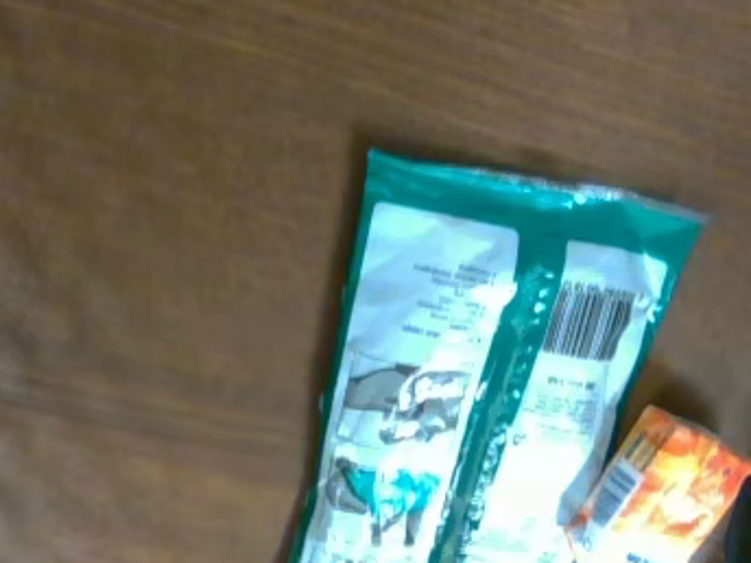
### If the picture were mirrored horizontally, on which side of the orange packet @ <664, 492> would the green-and-white plastic packet @ <514, 269> show up, left or right?
right

### If a card slides sideways across the lens and the green-and-white plastic packet @ <514, 269> is still visible after the orange packet @ <664, 492> is hidden, which side did the card come from, right or left?
right

### Which of the orange packet @ <664, 492> or the barcode @ <590, 315> leaves more empty space between itself and the bottom of the image?
the barcode

